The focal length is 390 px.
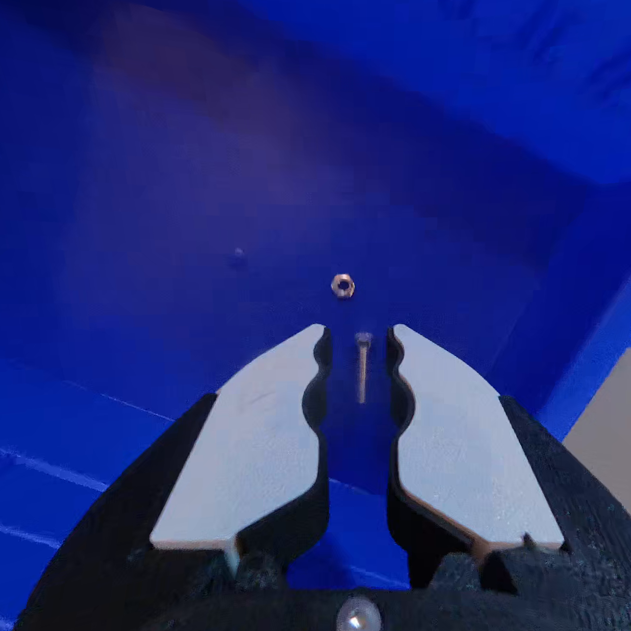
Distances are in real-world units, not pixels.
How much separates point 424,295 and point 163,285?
0.399 ft

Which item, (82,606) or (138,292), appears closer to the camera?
(82,606)

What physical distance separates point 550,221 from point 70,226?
21.3 cm

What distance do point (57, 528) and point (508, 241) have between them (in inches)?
8.24

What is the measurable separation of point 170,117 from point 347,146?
7.4 centimetres

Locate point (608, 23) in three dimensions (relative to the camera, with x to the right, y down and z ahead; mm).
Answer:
(69, -68, 91)

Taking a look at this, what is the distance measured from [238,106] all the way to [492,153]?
4.21 inches

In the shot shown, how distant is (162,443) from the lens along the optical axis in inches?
3.25

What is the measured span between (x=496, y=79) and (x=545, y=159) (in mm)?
49

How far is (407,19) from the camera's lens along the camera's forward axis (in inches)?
4.97

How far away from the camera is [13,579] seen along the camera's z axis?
123mm

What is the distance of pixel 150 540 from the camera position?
2.48 inches

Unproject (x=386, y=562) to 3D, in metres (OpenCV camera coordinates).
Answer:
(0.034, 0.116, 0.168)

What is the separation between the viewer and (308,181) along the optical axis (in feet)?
0.574

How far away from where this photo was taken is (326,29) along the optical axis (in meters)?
0.154

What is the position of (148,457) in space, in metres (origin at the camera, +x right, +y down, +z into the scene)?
(-0.033, 0.029, 0.079)

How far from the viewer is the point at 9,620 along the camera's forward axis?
114mm

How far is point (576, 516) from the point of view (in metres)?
0.059

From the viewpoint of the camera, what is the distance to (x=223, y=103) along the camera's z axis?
0.570 ft
